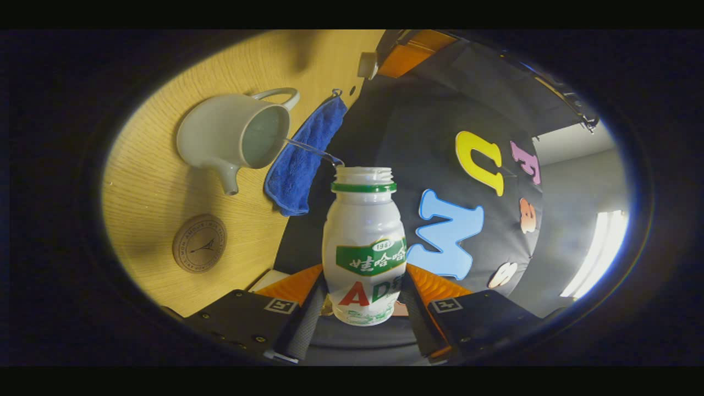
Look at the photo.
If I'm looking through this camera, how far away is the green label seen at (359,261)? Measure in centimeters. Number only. 9.5
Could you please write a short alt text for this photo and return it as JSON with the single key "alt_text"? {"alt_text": "Fisheye view of a white bottle between two gripper fingers, with a spouted vessel, a cloth and colourful letters around it"}
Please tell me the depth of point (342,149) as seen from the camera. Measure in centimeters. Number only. 48.1
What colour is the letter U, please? Yellow
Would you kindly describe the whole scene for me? A fisheye camera looks past two gripper fingers at an open white bottle with a printed label. On one side is a wooden surface with a pale spouted vessel, a folded cloth and a round coaster. On the other side, large colourful letters lie against a dark surface.
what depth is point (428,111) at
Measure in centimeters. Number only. 44.1
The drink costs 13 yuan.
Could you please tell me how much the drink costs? 13 yuan
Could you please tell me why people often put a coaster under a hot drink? A coaster helps protect the table from heat and moisture marks.
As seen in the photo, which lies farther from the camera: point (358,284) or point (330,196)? point (330,196)
